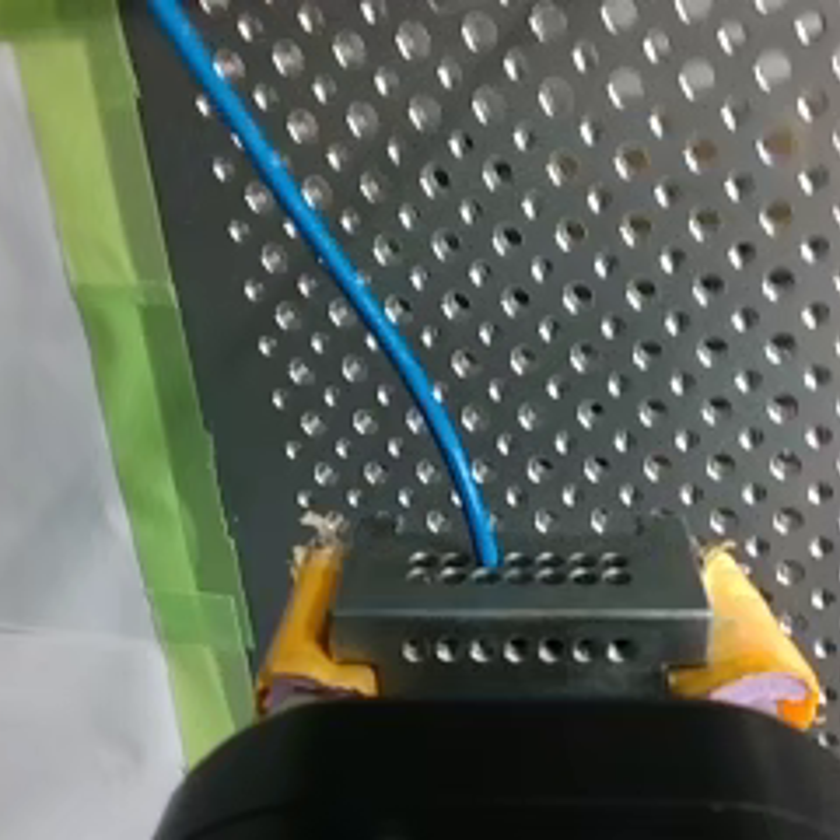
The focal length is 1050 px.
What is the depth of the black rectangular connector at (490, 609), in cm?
11.1
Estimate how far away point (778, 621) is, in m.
0.357
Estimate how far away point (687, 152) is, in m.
0.298
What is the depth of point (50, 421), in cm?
40.2
